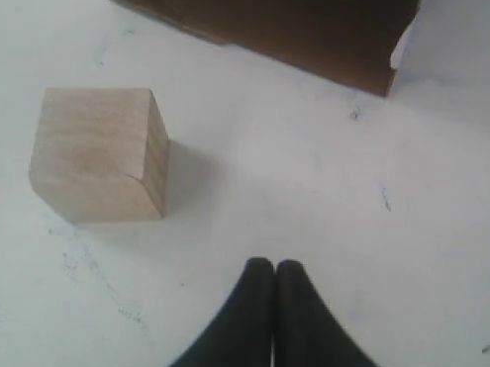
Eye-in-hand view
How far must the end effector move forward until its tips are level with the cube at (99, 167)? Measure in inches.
5.3 in
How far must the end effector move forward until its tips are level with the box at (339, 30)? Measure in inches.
10.8 in
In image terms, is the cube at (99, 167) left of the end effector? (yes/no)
yes
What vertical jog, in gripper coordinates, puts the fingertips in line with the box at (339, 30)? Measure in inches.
1.6 in up
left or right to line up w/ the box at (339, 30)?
right
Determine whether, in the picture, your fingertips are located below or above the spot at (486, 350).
above
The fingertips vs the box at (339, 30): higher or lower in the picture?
lower
